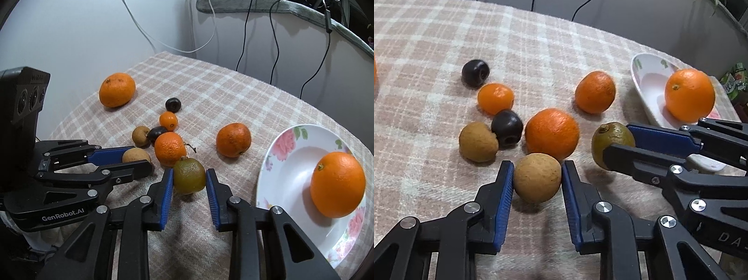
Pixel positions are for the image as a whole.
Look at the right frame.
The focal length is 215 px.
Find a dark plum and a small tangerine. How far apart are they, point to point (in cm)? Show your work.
Dark plum: at (507, 127), depth ≈ 14.0 cm
Small tangerine: at (495, 98), depth ≈ 15.5 cm
Gap in the image plane ≈ 2.3 cm
Depth gap = 15.5 − 14.0 = 1.5 cm
Straight-line distance = √(gap in the image plane² + depth gap²) = √(2.3² + 1.5²) = 2.7 cm
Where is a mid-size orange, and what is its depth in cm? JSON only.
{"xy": [552, 134], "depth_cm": 13.3}
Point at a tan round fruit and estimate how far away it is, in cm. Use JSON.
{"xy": [537, 177], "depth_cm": 10.6}
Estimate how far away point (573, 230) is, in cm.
7.5
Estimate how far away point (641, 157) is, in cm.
11.1
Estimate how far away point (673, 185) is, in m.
0.09
